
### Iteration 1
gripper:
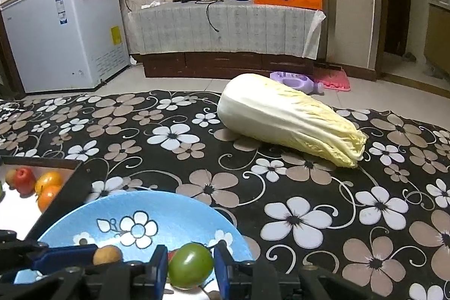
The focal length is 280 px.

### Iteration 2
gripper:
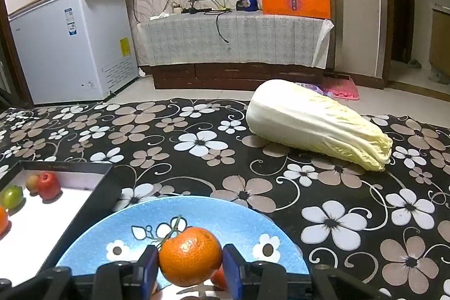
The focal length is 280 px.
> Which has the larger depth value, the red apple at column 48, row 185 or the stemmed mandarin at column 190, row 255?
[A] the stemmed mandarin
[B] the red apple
[B]
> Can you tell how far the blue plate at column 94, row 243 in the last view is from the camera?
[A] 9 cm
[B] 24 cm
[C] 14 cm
[B]
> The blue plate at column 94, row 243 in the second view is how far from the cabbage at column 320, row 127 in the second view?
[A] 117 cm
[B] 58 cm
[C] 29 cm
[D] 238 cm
[C]
